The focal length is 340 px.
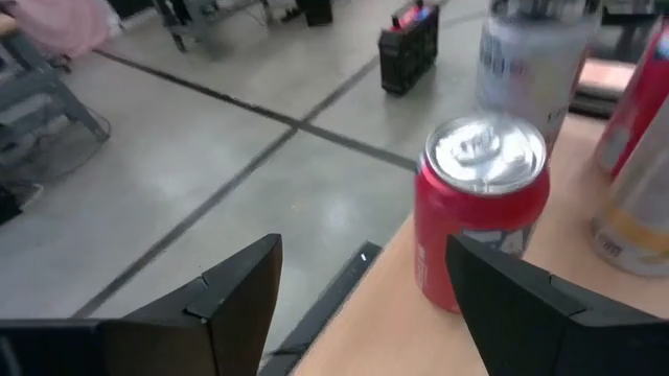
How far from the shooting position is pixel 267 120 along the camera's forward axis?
2.292 m

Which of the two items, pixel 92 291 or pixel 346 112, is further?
pixel 346 112

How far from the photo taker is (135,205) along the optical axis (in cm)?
193.0

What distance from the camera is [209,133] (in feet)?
7.577

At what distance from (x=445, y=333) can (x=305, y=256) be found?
4.304ft

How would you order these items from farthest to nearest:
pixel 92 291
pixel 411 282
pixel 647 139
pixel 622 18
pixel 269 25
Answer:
pixel 269 25, pixel 622 18, pixel 92 291, pixel 411 282, pixel 647 139

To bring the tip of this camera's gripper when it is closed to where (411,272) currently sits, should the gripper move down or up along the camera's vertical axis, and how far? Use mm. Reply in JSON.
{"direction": "down", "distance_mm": 42}

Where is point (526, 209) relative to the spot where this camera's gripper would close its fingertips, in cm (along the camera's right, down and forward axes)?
(7.5, -1.1, 4.2)

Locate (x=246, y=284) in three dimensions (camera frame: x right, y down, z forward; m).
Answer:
(-0.020, 0.021, 0.075)

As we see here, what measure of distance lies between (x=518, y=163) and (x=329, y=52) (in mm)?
2930

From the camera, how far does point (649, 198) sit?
19.3 centimetres

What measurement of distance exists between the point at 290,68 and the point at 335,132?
40.19 inches

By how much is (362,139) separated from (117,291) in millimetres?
1455

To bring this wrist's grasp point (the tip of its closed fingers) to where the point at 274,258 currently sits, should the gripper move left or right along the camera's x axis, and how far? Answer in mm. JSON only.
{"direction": "left", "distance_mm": 28}

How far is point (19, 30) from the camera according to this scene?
78.81 inches

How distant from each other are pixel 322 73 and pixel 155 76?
1.666 meters

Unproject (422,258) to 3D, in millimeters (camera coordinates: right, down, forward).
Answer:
(52, 41, 206)

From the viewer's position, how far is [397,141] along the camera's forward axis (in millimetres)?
1928

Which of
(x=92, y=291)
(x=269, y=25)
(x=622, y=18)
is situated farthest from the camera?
(x=269, y=25)

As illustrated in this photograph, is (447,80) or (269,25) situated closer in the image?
(447,80)

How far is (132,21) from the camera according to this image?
4259 mm

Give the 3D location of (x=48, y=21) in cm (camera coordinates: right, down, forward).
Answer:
(-301.1, -177.1, 350.2)

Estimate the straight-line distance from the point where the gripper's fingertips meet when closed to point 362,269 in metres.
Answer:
0.725

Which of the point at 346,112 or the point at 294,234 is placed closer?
the point at 294,234

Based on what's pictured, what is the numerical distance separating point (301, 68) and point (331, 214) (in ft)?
5.168

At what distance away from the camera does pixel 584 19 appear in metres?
0.169

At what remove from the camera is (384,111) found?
2149mm
